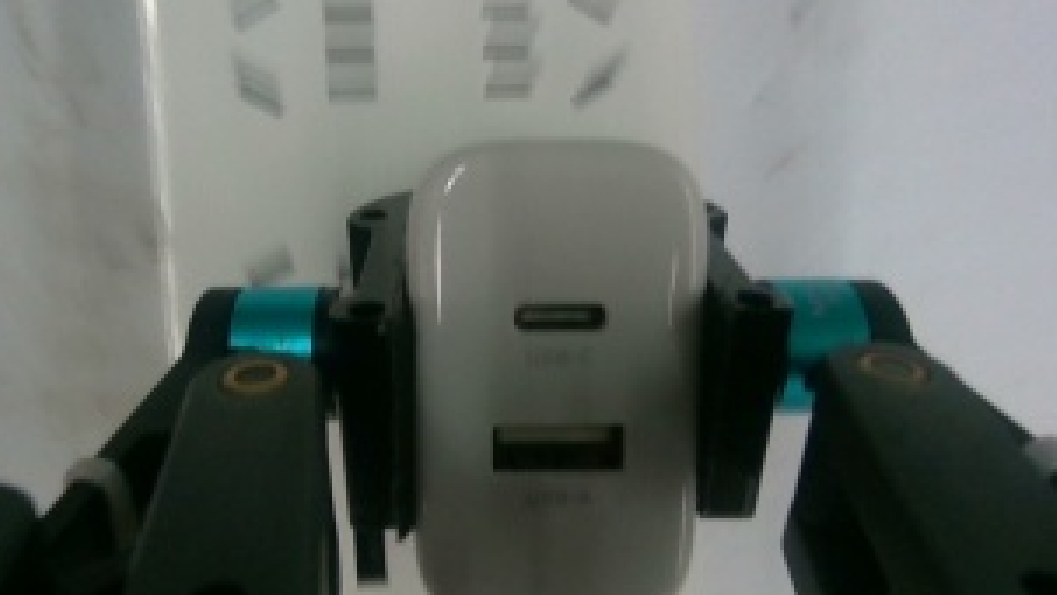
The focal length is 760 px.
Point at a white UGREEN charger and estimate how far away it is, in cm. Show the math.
Location: (558, 222)
Edge pixels: (418, 381), (694, 381)
Apparent size = 694 - 418 = 276 px
True size ≈ 3.3 cm
Distance from the camera = focal length × true size / apparent size = 760 × 3.3 / 276 = 9.1 cm
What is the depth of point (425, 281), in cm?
9.0
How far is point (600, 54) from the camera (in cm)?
12.4
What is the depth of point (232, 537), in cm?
5.6
